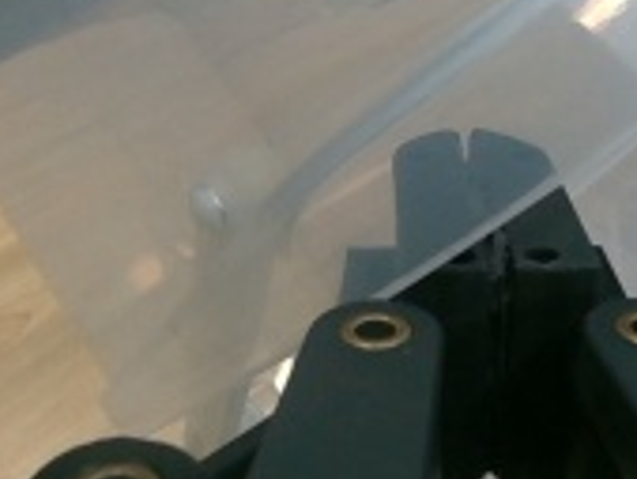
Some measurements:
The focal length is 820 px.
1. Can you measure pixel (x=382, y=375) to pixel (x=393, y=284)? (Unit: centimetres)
~2.2 centimeters
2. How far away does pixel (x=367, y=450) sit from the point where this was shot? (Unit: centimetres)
~6.3 centimeters
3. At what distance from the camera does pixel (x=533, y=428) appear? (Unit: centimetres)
~9.0 centimeters
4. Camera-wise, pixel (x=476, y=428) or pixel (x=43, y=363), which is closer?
pixel (x=476, y=428)
